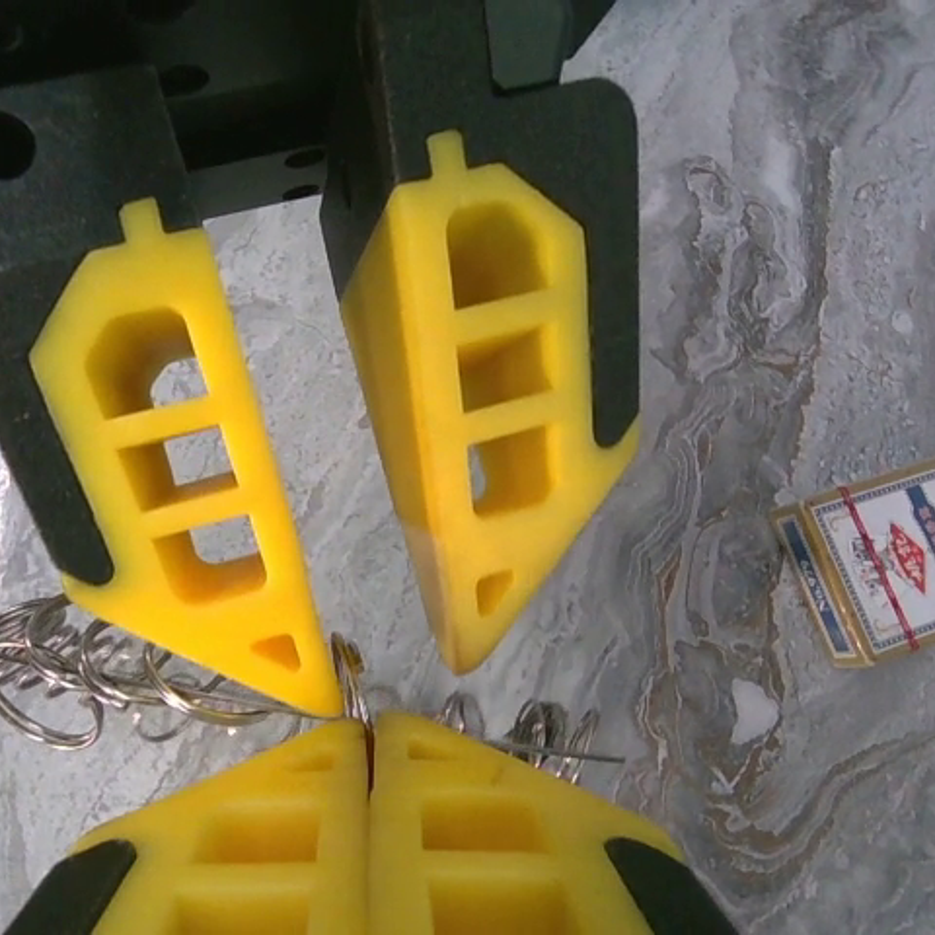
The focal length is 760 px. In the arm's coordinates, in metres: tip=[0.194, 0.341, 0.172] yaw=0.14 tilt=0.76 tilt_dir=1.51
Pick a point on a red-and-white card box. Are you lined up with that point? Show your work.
Red-and-white card box: at (895, 556)
Going straight down, the gripper lands at: (280, 727)
Error right in the picture ≈ 0.212 m
Error up in the picture ≈ 0.051 m
Picture right, in the arm's axes = (cos(yaw), sin(yaw)) = (cos(0.14), sin(0.14)) = (0.990, 0.140)
Picture up, in the arm's axes = (-sin(yaw), cos(yaw)) = (-0.140, 0.990)
Move = error right × picture right + error up × picture up = 0.212 × (0.990, 0.140) + 0.051 × (-0.140, 0.990) = (0.203, 0.080) m
Target = tip + move = (0.194, 0.341) + (0.203, 0.080) = (0.397, 0.421) m
Length of the move = √(0.203² + 0.080²) = 0.218 m
Lined up (within 0.02 m)? 0.218 ≥ 0.02, so no
